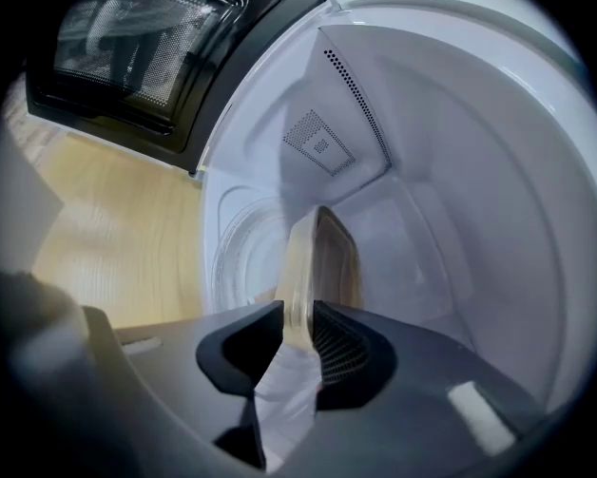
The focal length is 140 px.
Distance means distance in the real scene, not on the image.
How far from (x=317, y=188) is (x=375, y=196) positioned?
0.401 ft

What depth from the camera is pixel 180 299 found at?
0.397ft

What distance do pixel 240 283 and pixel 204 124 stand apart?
16.8 centimetres

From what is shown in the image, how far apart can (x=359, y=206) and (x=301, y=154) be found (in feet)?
0.574

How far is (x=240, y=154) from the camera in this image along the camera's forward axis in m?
0.153

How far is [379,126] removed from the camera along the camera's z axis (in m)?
0.136

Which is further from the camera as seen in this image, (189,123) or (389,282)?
(389,282)

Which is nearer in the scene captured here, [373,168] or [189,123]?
[189,123]

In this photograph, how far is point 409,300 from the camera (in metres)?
0.224

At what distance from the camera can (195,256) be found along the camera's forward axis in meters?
0.147

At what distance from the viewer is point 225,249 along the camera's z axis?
133 millimetres

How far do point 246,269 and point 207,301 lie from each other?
50 mm

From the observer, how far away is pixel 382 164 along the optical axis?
214mm

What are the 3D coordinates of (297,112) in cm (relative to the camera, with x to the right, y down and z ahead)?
(-0.2, -14.5, 13.2)

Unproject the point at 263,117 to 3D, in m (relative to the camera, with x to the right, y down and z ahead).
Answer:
(-0.037, -0.126, 0.120)

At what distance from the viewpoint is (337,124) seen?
0.150 metres

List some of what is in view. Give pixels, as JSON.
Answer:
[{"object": "container", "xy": [324, 256]}]
